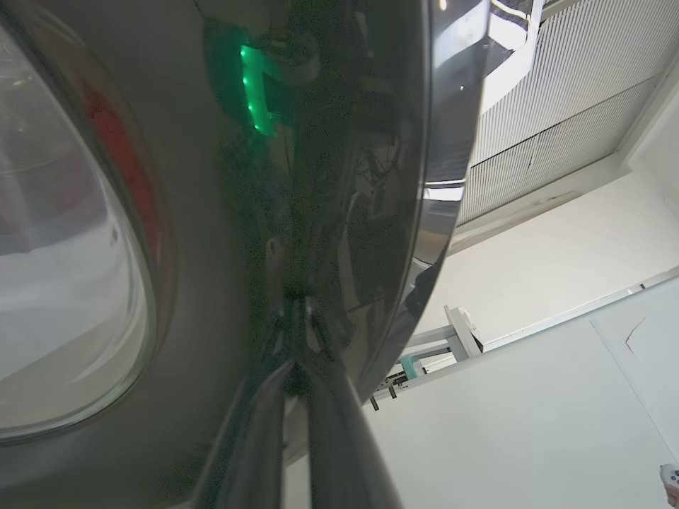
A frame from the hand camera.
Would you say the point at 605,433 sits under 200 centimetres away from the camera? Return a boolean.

true

